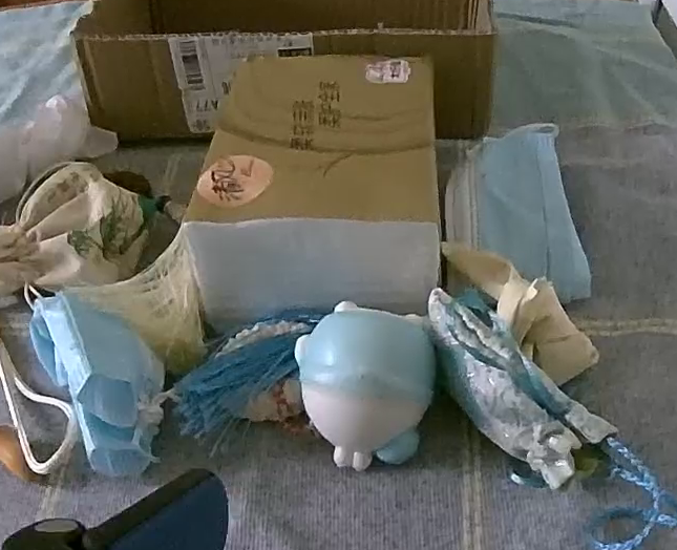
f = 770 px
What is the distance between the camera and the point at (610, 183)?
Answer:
about 36.4 cm
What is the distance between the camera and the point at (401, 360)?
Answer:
about 25.4 cm
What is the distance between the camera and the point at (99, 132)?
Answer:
about 42.2 cm
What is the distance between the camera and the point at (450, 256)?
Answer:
about 30.9 cm
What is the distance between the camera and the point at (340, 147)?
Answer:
about 31.0 cm
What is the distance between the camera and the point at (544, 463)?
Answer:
about 24.5 cm
